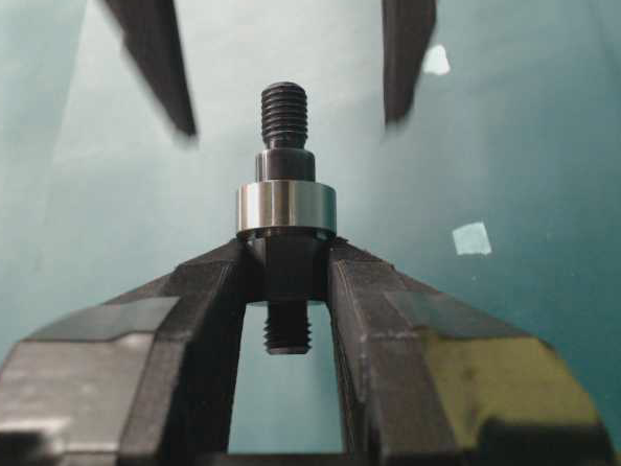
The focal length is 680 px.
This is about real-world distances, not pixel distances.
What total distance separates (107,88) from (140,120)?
0.113 ft

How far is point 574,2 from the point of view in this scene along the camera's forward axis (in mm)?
287

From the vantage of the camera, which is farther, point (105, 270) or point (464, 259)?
point (105, 270)

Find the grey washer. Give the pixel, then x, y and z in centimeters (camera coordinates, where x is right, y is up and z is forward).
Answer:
[284,207], at (-0.6, 0.6, 15.5)

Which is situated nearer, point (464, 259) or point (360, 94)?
point (464, 259)

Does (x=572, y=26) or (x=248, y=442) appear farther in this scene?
(x=572, y=26)

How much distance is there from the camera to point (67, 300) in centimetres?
27.5

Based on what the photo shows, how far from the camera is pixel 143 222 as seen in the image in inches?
11.27

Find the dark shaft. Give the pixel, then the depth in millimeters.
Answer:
(284, 111), 162 millimeters

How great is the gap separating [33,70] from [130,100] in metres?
0.07

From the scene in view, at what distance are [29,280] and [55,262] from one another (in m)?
0.01

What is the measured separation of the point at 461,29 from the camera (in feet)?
0.97

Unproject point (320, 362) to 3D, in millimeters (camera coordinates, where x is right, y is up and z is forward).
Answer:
(3, -44, 233)

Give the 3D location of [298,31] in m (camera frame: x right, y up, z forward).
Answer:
(-0.006, 0.096, 0.323)

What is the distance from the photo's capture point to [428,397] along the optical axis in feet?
0.24

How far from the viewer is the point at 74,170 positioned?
1.029ft

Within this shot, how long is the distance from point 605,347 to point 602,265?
29mm

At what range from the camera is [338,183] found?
10.66 inches

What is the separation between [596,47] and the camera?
0.27 meters
